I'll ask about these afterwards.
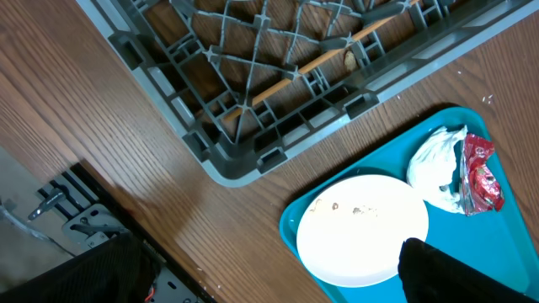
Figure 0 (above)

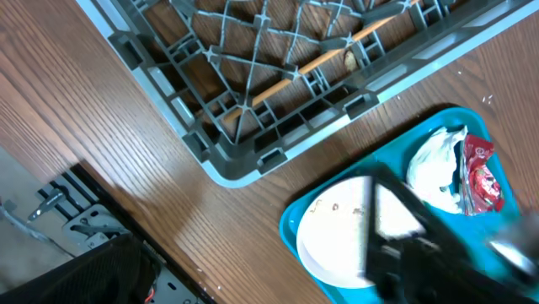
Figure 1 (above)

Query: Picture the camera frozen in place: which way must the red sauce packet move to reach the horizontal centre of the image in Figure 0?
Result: left
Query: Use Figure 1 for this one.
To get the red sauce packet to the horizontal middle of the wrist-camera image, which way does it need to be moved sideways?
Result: left
